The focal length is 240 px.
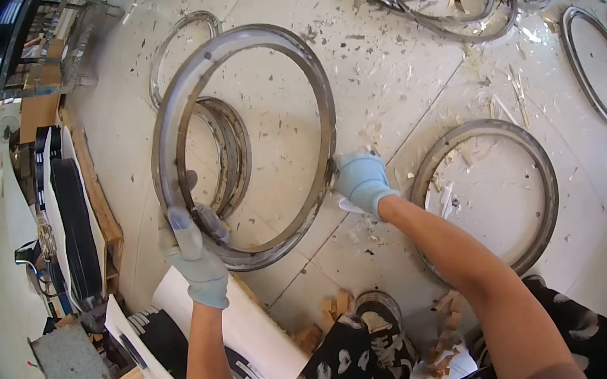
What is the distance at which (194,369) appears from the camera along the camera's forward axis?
0.232m

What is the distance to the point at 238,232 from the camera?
61.4 centimetres

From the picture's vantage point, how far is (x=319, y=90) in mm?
414

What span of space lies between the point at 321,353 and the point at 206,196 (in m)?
0.510

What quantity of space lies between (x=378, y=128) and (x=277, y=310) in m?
0.521

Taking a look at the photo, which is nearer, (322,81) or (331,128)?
(322,81)

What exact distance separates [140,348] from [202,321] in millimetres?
531

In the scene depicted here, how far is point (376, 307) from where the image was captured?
17.48 inches

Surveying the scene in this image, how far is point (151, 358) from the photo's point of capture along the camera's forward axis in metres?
0.454

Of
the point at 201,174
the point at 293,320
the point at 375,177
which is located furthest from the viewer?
the point at 201,174

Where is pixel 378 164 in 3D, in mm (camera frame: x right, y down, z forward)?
(129, -43, 403)

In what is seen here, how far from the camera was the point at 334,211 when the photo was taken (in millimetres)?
498

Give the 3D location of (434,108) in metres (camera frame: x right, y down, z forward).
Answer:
(0.249, -0.161, 0.396)

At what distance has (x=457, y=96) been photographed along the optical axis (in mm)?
376

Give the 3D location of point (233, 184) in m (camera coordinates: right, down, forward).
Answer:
(-0.170, -0.013, 0.571)

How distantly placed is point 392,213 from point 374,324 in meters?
0.271

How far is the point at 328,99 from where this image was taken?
430 mm

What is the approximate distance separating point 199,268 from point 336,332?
0.241 metres

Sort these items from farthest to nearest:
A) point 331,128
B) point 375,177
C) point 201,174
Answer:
point 201,174 > point 331,128 > point 375,177

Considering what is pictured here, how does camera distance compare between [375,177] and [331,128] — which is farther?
[331,128]

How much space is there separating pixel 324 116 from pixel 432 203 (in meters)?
0.267

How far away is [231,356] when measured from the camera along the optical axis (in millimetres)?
535
